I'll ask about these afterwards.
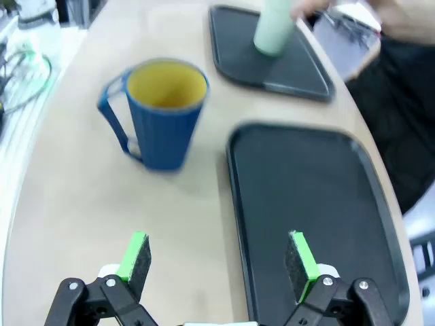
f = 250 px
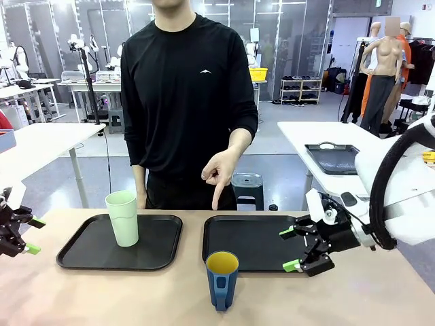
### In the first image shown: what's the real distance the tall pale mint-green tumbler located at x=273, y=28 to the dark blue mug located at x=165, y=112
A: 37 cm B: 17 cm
A

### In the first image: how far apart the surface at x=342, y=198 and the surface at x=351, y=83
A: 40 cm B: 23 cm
A

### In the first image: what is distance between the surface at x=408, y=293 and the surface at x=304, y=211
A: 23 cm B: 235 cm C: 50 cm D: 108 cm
A

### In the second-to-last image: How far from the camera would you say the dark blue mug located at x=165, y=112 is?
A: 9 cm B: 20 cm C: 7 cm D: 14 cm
B

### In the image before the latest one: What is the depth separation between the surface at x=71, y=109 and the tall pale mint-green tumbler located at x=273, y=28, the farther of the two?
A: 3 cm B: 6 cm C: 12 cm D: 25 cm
C

